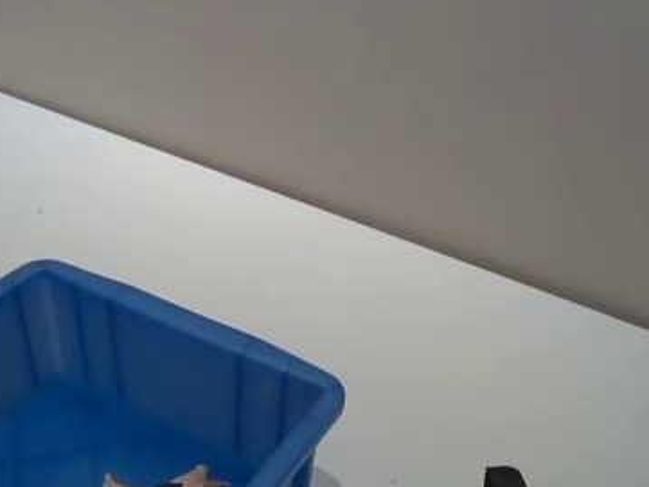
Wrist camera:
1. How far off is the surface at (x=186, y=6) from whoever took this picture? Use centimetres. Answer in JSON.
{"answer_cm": 58.0}
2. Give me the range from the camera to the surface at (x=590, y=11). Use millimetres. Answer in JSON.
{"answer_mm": 436}
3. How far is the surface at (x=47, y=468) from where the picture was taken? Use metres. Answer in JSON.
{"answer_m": 0.328}
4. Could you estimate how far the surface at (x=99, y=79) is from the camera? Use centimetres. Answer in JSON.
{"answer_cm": 66.1}
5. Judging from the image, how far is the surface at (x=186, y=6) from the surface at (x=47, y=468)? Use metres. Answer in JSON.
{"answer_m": 0.388}
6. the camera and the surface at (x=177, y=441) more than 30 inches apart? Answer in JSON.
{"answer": false}
